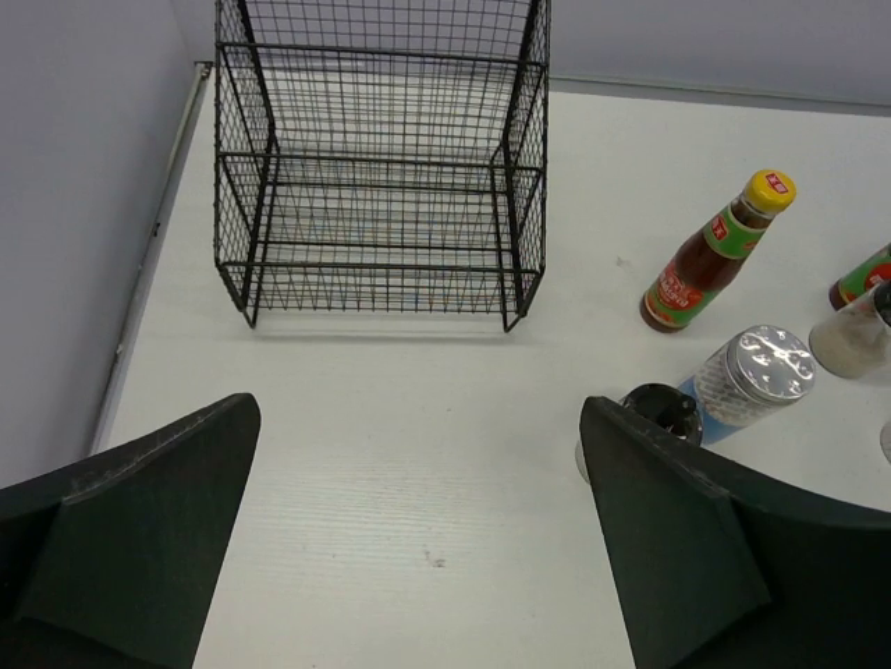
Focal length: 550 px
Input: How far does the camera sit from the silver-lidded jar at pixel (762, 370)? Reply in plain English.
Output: Depth: 14.3 inches.
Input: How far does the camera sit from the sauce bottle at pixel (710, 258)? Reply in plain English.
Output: Depth: 17.4 inches.
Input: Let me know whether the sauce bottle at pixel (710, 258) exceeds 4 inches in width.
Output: No
